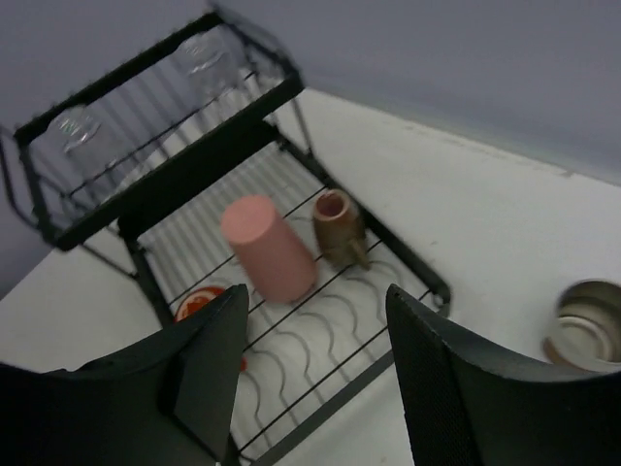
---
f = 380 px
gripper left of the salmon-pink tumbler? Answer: no
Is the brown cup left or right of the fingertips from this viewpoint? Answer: right
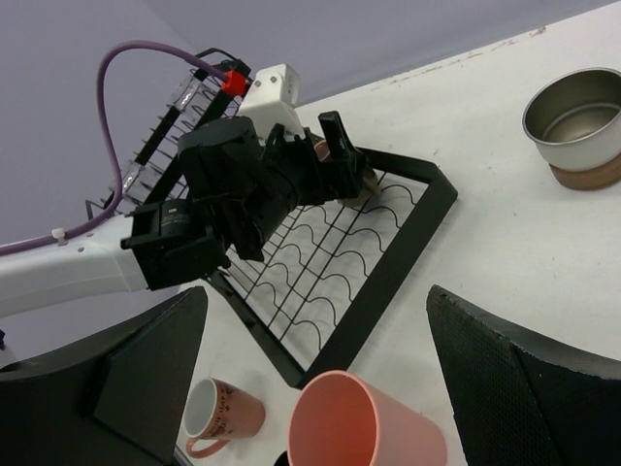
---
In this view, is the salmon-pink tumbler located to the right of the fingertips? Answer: yes
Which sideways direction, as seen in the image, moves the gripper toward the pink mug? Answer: left
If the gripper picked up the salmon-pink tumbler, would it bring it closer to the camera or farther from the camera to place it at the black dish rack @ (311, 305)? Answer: farther
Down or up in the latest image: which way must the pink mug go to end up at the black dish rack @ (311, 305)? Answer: up
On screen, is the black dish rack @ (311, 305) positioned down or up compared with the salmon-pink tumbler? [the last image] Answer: up
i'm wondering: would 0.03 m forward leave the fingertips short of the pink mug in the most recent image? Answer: yes
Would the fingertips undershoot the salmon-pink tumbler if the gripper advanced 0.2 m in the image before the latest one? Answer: no
